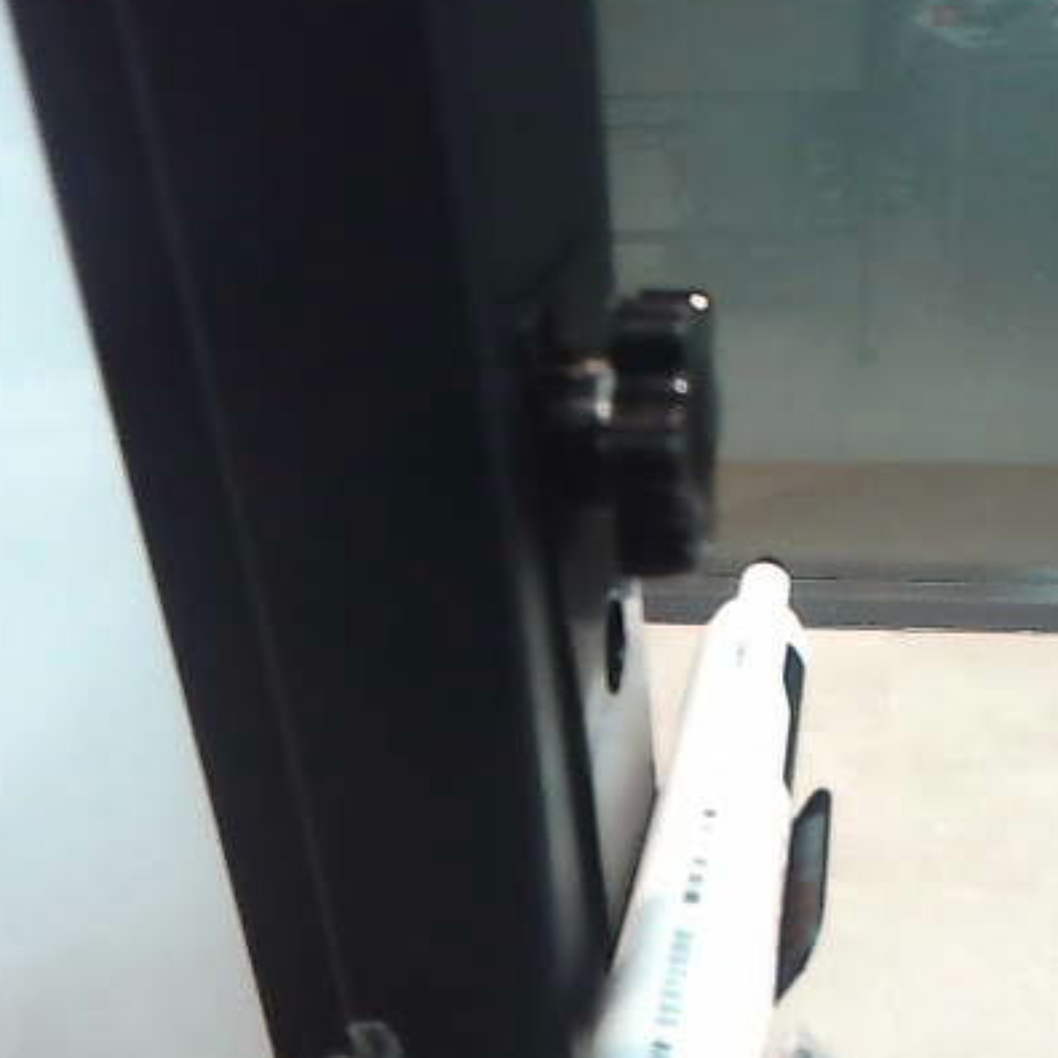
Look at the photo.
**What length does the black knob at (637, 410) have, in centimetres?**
2.1 cm

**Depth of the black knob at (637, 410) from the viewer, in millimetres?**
85 mm

